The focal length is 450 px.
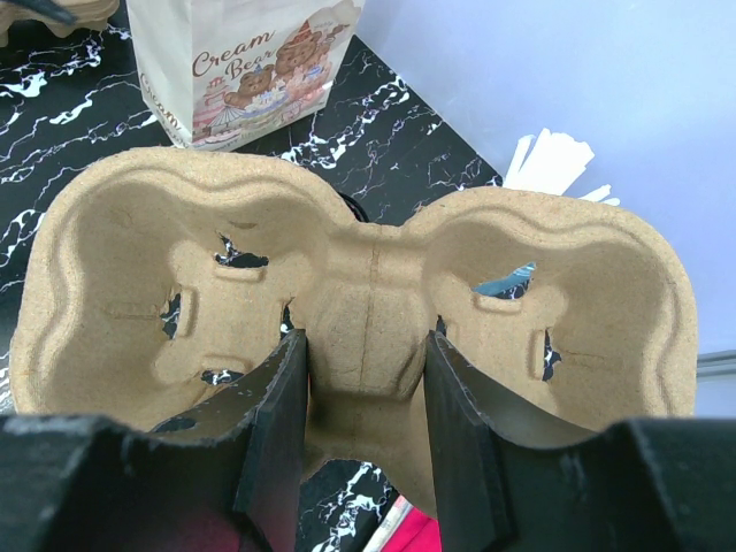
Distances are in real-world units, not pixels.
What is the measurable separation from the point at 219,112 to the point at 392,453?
451mm

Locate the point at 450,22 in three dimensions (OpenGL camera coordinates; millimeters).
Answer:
(102, 341, -589)

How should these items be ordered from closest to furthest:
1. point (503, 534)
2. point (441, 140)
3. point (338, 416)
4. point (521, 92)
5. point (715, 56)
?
point (503, 534) < point (338, 416) < point (715, 56) < point (521, 92) < point (441, 140)

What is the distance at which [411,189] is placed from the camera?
648 millimetres

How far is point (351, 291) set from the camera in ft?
0.451

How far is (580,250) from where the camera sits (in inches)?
5.82

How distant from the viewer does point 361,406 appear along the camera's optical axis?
0.137 m

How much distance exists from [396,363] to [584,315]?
83 mm

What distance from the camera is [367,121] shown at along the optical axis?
2.160 feet

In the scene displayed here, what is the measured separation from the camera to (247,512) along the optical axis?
67 mm

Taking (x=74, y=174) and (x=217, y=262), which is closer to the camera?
(x=217, y=262)

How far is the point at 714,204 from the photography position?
53.4 cm

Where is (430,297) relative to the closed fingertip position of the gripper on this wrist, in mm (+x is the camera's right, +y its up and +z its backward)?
(22, 14, -12)

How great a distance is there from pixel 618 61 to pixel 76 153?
24.48 inches

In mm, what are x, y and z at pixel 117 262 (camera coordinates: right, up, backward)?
(-87, 6, -153)

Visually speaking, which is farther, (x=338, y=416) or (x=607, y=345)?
(x=607, y=345)

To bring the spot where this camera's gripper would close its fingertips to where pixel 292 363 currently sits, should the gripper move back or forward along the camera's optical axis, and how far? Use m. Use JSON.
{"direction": "back", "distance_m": 0.039}

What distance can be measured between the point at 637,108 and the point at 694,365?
48.3 cm

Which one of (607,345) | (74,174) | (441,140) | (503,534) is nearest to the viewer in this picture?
(503,534)

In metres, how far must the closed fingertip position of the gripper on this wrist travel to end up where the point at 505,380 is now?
0.064

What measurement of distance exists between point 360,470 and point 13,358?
0.434m

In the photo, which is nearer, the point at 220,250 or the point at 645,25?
the point at 220,250

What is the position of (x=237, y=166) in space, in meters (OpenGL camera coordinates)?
(-0.043, 0.036, -0.142)

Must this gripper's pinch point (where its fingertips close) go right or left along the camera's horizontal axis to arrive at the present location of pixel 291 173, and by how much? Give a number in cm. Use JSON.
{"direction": "left", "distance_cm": 2.4}

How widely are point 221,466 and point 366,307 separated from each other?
84 mm

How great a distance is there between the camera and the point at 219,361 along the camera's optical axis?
172mm

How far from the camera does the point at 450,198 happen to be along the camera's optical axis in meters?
0.142
